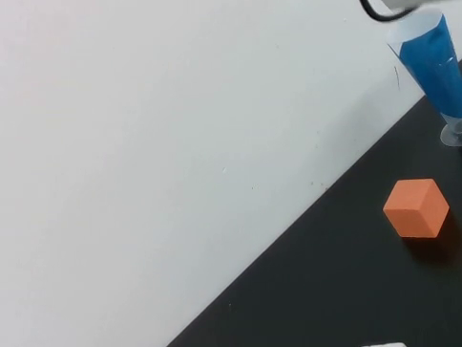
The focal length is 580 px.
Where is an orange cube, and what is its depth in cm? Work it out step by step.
Location: (417, 207)
Endpoints: (383, 208), (449, 208)
Size in pixels = 449 − 383 = 66 px
Actual size ≈ 6.2 cm
Distance from the camera = focal length × actual size ÷ size in pixels = 580 × 6.2 ÷ 66 = 54.5 cm
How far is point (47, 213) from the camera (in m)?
0.51
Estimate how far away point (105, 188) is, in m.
0.54
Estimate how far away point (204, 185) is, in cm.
59.0
